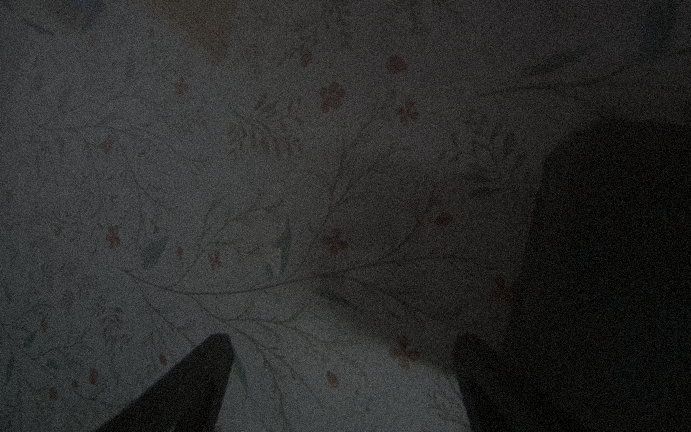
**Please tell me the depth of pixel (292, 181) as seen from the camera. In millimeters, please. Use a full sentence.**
The scene depth at pixel (292, 181) is 148 mm.

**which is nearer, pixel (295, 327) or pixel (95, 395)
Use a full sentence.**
Of the two, pixel (295, 327) and pixel (95, 395), the one nearest the camera is pixel (295, 327).

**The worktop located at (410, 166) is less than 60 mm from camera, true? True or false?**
false

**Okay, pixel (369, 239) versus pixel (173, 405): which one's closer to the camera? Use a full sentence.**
Between pixel (369, 239) and pixel (173, 405), the one more in the foreground is pixel (173, 405).

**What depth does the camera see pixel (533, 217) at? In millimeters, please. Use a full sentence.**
Measured from the camera, pixel (533, 217) is 106 mm away.

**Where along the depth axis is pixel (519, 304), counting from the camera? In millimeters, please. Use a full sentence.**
The scene depth at pixel (519, 304) is 104 mm.

